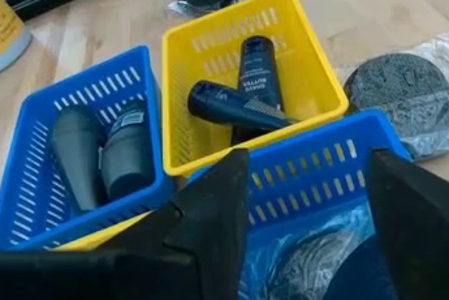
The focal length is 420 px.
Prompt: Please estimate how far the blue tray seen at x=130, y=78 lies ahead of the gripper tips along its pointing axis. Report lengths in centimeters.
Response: 23.9 centimeters

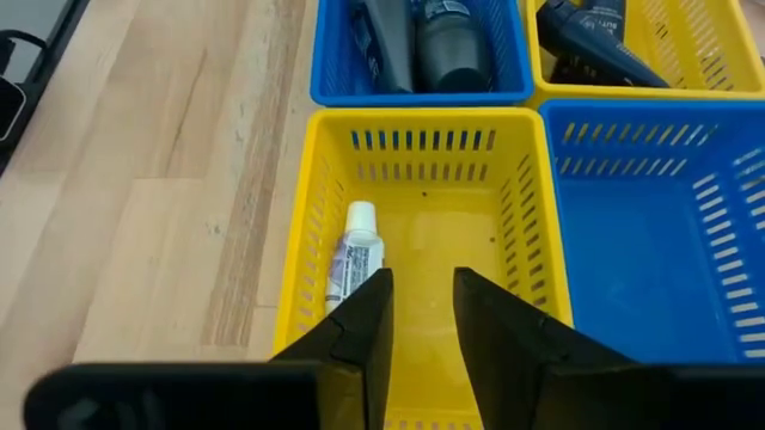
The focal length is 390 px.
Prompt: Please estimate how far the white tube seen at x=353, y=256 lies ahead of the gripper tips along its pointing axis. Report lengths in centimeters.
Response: 7.6 centimeters

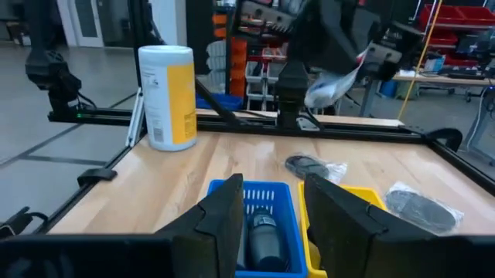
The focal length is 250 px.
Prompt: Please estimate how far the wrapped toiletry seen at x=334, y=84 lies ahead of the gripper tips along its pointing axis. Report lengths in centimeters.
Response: 11.3 centimeters

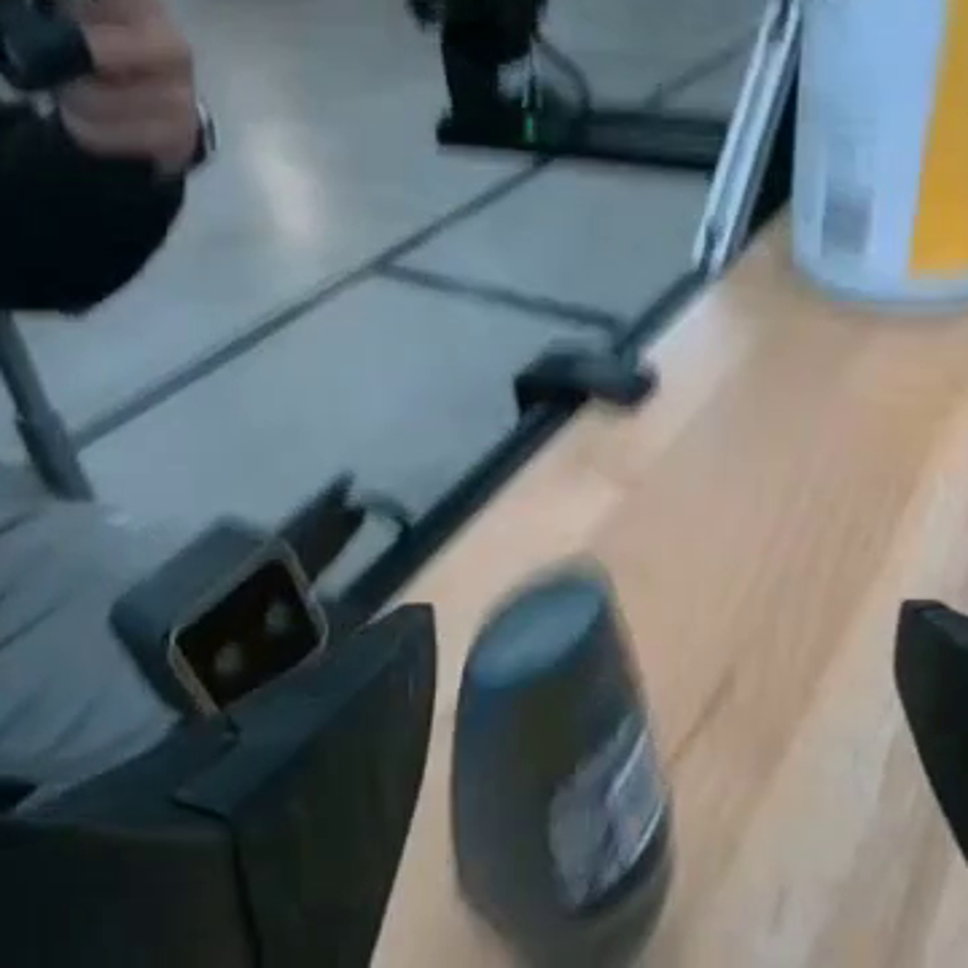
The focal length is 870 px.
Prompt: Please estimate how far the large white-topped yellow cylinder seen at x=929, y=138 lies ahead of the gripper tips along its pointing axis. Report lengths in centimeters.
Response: 28.6 centimeters

